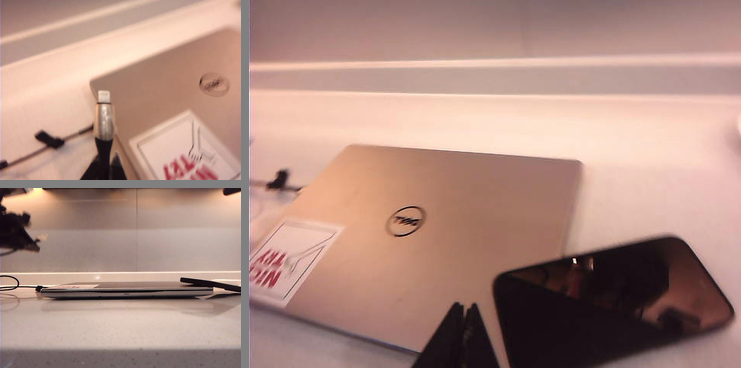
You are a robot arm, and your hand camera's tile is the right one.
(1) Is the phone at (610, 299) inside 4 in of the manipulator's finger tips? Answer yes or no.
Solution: no
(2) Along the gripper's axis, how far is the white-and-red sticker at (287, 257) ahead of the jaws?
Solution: 7.7 in or so.
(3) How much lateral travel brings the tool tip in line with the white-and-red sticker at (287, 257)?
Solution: Looks like 8.2 in to the left.
